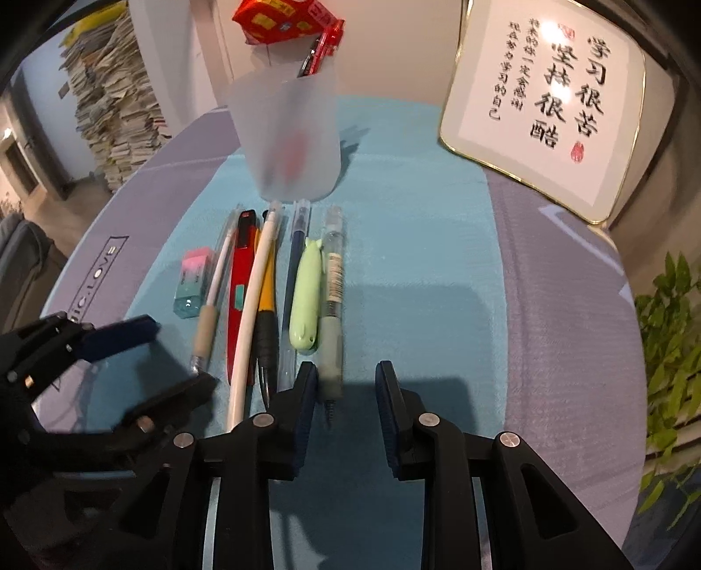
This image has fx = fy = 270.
1. Which object has the greater depth, the spot at pixel x=309, y=218 or the spot at pixel x=332, y=399?
1) the spot at pixel x=332, y=399 2) the spot at pixel x=309, y=218
2)
2. How far is the spot at pixel x=486, y=424 from where the picture was taken?
1) 77 mm 2) 110 mm
2)
3. Depth check: is the spot at pixel x=339, y=320 in front of the spot at pixel x=525, y=211 from the camera's point of view?
1) Yes 2) No
1)
4. If I'm looking through this camera, how far away is the spot at pixel x=369, y=488?
1) 17 mm 2) 30 mm 3) 99 mm 4) 54 mm
3)
5. How far away from the viewer does the spot at pixel x=437, y=307 sit?
1) 143 mm 2) 288 mm 3) 578 mm
1)
